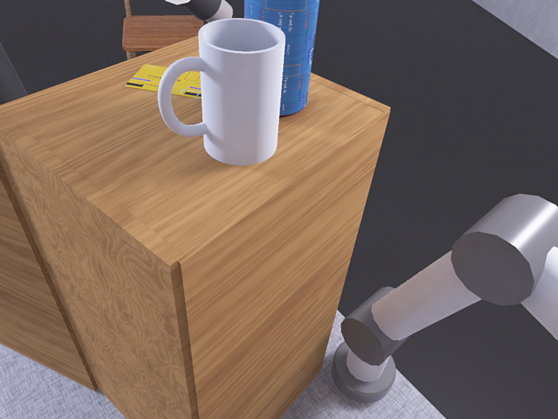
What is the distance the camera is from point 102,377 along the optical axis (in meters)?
0.714

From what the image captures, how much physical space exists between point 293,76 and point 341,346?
58.4cm

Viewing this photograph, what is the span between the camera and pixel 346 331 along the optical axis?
0.737 meters

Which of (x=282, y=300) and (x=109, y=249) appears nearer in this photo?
(x=109, y=249)

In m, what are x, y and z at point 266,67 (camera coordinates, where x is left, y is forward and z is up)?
(0.010, 0.336, 0.105)

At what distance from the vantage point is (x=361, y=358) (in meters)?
0.738

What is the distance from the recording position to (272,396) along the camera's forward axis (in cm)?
66.7

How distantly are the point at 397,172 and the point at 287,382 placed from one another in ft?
6.267

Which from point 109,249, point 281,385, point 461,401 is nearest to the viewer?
point 109,249

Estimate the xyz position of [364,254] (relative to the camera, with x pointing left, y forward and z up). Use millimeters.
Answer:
(-374, 1989, -197)

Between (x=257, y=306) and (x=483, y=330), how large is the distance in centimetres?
156.6

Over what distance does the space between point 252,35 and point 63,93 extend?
21.2 cm

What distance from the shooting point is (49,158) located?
37.8 centimetres

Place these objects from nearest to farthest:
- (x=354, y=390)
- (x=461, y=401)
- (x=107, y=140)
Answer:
(x=107, y=140), (x=354, y=390), (x=461, y=401)

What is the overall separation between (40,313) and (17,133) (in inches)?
14.08

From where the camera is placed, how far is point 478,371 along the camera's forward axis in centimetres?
161.7

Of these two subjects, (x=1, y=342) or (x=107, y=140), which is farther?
(x=1, y=342)

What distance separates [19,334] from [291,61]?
666 mm

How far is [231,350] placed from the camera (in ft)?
1.493

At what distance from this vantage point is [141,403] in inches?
23.86

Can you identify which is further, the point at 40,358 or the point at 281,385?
the point at 40,358

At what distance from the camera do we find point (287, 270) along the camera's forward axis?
1.536ft

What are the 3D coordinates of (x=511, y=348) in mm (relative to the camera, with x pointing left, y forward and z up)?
(-868, 1695, -517)
